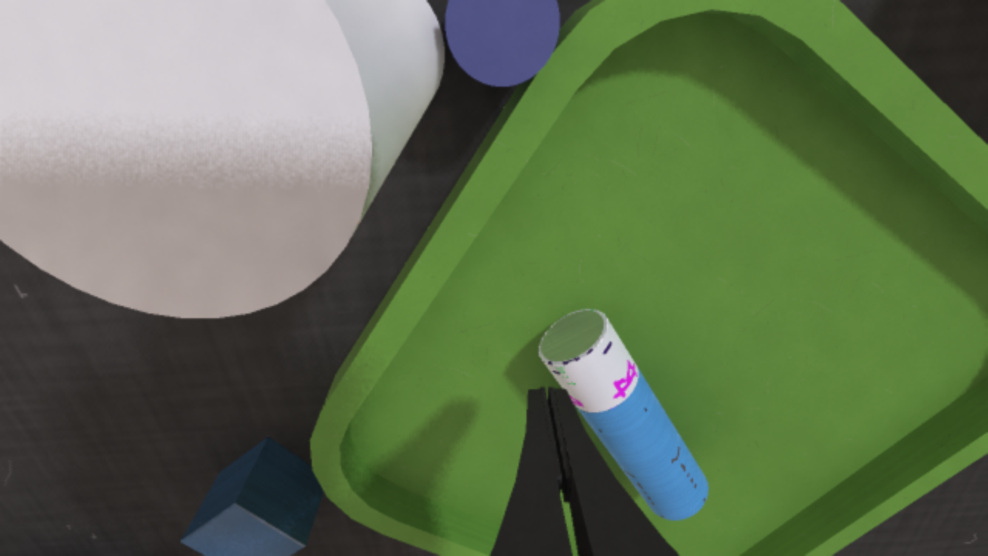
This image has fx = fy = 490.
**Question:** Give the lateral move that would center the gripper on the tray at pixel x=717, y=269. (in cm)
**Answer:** right by 4.4

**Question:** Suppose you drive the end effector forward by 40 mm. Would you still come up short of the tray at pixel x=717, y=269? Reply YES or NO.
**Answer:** NO

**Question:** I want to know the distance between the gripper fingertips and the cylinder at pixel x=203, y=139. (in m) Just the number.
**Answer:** 0.082

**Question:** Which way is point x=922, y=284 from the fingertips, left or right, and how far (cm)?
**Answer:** right by 9.7

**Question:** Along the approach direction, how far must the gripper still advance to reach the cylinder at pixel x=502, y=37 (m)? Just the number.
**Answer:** 0.008

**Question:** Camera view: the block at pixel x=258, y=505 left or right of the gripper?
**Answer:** left

